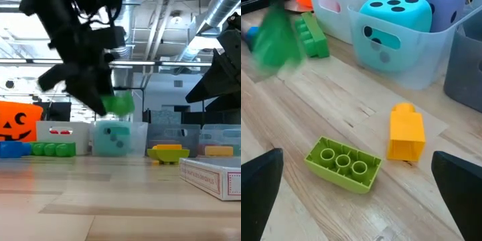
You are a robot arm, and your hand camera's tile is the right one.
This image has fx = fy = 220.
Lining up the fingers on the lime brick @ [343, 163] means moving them 0.6 cm left and 5.0 cm down.
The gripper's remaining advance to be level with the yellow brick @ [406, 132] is 9.0 cm.
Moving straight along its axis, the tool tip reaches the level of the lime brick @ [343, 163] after 7.9 cm.
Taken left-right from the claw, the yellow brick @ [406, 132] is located 5.1 cm right.
